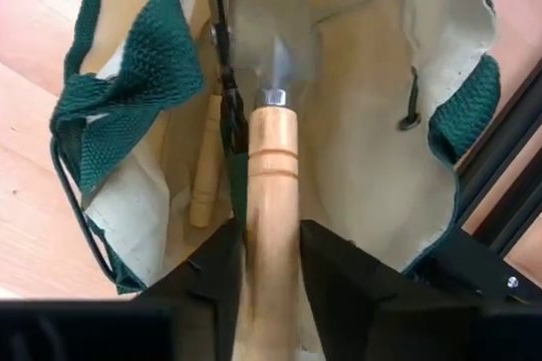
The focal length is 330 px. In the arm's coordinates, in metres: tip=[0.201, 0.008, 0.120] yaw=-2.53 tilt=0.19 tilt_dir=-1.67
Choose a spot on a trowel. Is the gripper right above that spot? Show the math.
Trowel: at (269, 181)
Spot straight below the gripper: (275, 235)
Error right in the picture: about -0.004 m
Error up in the picture: about 0.021 m
Picture right, in the arm's axes = (cos(yaw), sin(yaw)) = (cos(-2.53), sin(-2.53)) = (-0.819, -0.574)
Picture up, in the arm's axes = (-sin(yaw), cos(yaw)) = (0.574, -0.819)
Move = error right * picture right + error up * picture up = -0.004 * (-0.819, -0.574) + 0.021 * (0.574, -0.819) = (0.015, -0.015) m
New position = tip + move = (0.201, 0.008) + (0.015, -0.015) = (0.216, -0.007) m
Distance to move = sqrt(0.015^2 + (-0.015)^2) = 0.021 m
Lined up (within 0.02 m)? 0.021 >= 0.02, so no
